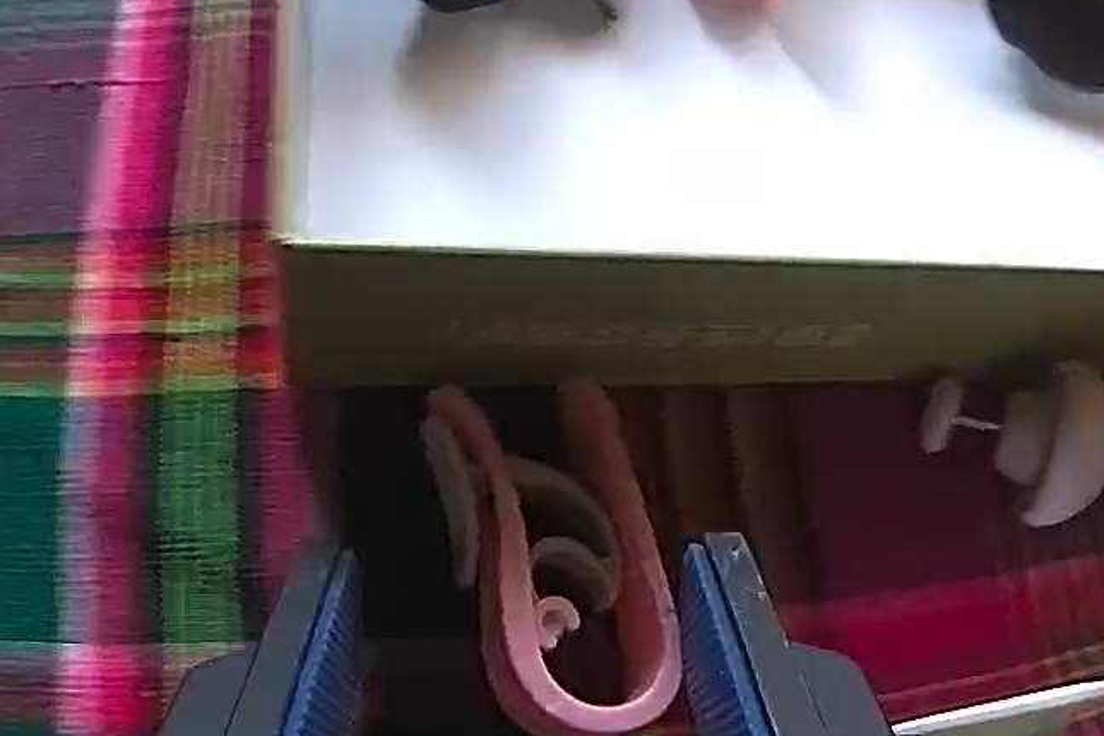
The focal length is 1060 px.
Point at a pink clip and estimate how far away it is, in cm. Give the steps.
Position in the image: (476, 476)
Edge pixels: (465, 582), (649, 528)
Size in the image = √((649 − 465)² + (582 − 528)²) = 192 px
Physical size ≈ 2.7 cm
Depth = focal length × physical size ÷ size in the image = 1060 × 2.7 ÷ 192 = 14.9 cm
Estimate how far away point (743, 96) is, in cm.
18.7
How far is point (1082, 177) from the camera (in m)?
0.195
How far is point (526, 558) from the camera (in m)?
0.134
